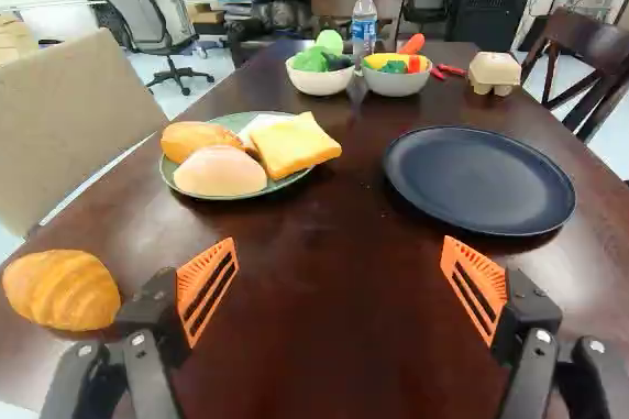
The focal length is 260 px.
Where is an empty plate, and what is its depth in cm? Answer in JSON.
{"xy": [482, 179], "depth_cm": 38.3}
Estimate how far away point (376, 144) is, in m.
0.469
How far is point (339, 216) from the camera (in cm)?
33.8
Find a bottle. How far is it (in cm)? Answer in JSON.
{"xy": [363, 29], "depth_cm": 66.8}
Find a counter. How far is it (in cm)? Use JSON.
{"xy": [319, 359], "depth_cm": 21.4}
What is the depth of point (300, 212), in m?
0.343
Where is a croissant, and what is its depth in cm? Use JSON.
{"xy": [64, 291], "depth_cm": 21.9}
